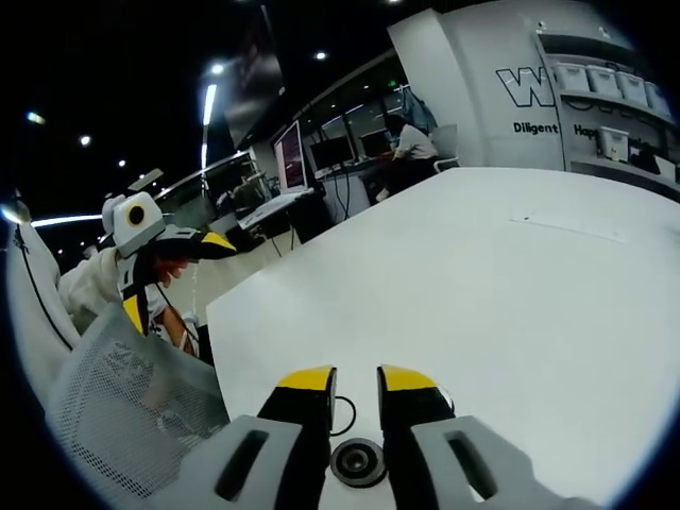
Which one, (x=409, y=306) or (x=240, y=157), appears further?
(x=240, y=157)

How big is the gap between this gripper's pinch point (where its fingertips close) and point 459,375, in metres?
0.113

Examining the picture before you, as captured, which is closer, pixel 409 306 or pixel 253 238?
pixel 409 306

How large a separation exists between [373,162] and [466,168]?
5.106 ft

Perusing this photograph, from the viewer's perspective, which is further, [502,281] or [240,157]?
[240,157]

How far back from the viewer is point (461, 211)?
0.483 m

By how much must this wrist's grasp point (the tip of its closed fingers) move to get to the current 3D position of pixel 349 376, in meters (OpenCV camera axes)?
(-0.005, 0.057, 0.085)

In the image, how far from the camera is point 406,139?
178.4 cm

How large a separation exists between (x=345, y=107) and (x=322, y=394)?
458.1cm

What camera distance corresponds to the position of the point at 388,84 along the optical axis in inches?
109.47

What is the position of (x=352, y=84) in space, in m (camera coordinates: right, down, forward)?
(0.034, -3.190, 3.145)

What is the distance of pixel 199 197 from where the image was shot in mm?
4125

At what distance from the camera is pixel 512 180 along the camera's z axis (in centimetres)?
59.6

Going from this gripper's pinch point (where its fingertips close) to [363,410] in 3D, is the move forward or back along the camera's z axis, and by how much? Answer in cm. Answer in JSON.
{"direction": "forward", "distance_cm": 4.5}

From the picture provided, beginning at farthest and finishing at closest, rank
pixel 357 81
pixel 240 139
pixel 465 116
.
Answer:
pixel 357 81, pixel 465 116, pixel 240 139

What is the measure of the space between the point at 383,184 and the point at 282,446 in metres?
2.224

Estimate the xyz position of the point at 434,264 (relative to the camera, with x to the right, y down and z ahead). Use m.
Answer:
(0.132, 0.005, 0.338)

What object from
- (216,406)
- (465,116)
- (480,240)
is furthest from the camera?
(465,116)

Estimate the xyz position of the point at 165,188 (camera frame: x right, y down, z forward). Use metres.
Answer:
(-4.320, -1.694, 3.719)

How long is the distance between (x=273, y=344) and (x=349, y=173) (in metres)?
2.081

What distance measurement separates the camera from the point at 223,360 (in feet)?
0.915

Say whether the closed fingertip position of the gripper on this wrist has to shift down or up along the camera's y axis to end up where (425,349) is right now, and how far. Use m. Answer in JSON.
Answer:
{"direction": "down", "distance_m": 0.029}

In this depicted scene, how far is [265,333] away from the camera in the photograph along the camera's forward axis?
314mm

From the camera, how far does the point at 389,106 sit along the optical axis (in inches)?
120.41

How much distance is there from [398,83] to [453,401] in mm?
3906

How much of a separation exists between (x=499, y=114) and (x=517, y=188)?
6.368ft

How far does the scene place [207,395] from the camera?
0.215m
